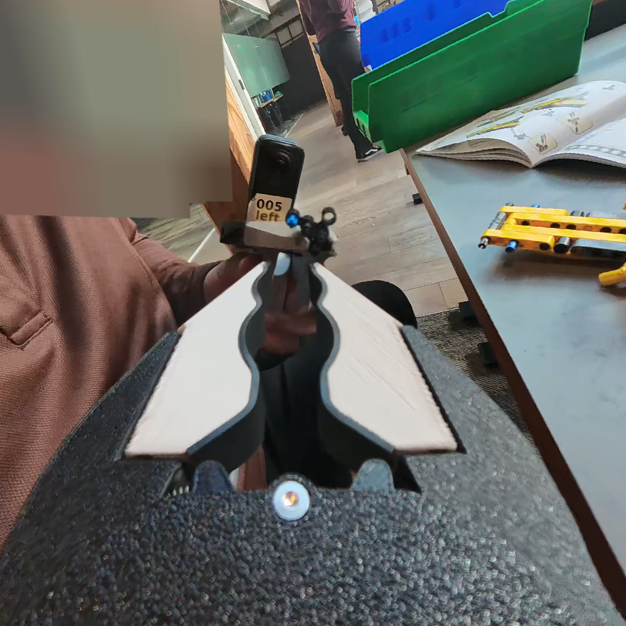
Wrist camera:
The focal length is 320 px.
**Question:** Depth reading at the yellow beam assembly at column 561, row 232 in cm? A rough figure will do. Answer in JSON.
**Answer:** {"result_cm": 20}

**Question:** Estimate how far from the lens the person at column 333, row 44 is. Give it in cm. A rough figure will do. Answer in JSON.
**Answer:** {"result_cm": 233}

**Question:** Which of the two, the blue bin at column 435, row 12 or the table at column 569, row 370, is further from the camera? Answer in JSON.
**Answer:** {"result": "blue bin"}

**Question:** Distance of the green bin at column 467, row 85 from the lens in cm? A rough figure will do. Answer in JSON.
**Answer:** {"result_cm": 44}

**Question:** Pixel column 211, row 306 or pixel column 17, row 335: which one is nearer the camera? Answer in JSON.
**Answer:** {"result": "pixel column 211, row 306"}

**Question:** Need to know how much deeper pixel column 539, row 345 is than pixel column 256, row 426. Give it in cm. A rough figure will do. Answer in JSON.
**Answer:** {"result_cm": 10}

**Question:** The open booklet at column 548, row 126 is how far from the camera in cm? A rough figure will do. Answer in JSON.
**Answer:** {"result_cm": 31}

